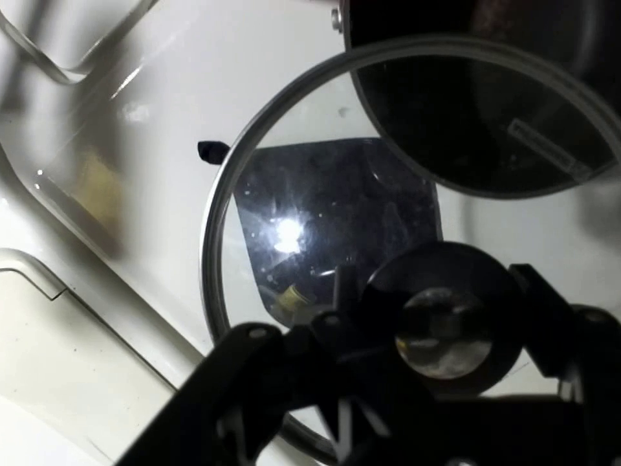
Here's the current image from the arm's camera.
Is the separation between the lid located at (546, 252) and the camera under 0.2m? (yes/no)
No.

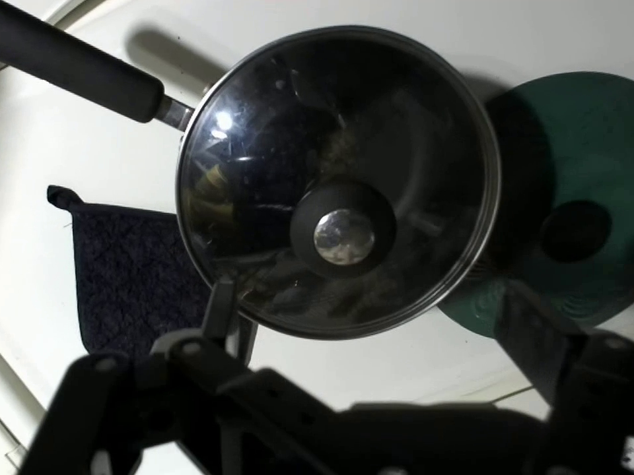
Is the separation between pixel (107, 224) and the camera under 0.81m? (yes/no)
Yes.

